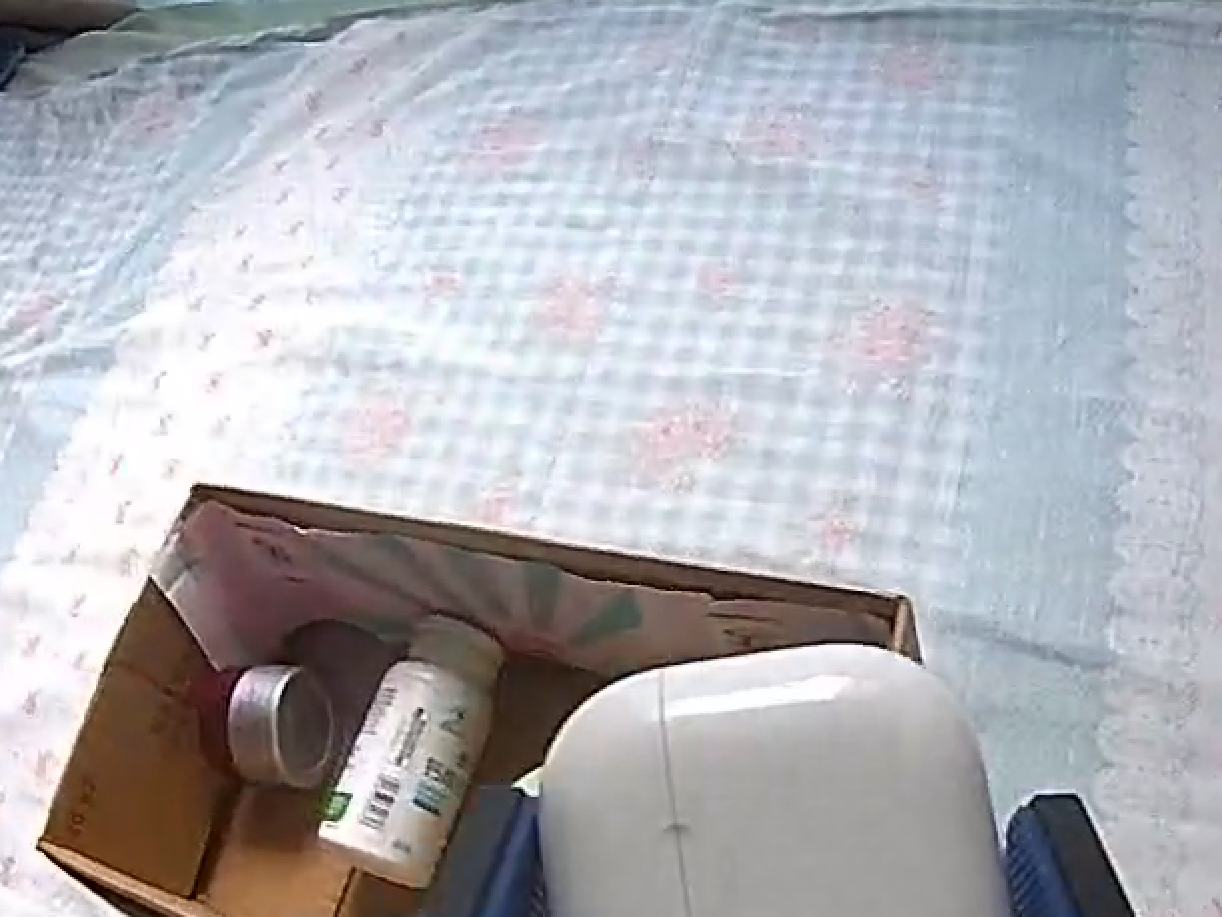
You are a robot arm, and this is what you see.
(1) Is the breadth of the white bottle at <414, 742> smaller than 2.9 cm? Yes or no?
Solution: No.
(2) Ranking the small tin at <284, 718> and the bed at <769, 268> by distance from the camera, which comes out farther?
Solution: bed
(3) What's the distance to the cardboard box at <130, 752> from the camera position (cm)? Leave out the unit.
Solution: 45.2
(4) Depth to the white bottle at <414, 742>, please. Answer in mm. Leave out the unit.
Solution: 462
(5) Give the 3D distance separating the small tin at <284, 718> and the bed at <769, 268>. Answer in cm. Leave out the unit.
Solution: 31.8
